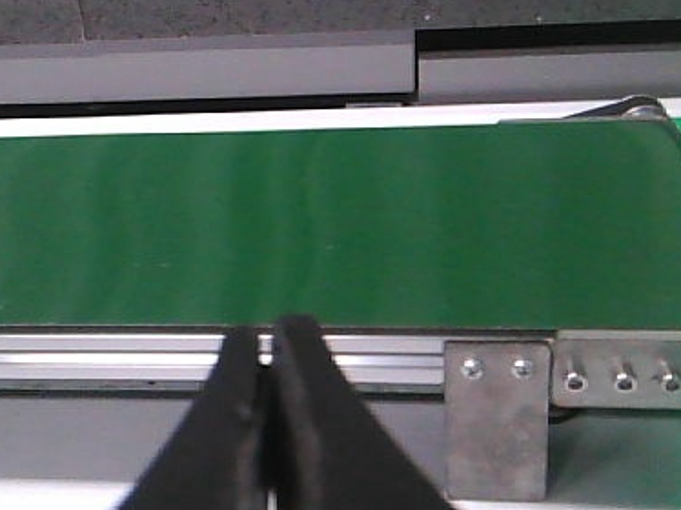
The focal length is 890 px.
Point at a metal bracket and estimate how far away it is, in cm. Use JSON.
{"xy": [496, 379], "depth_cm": 29.3}
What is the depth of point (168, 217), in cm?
36.8
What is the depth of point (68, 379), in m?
0.32
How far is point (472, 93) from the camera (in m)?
0.61
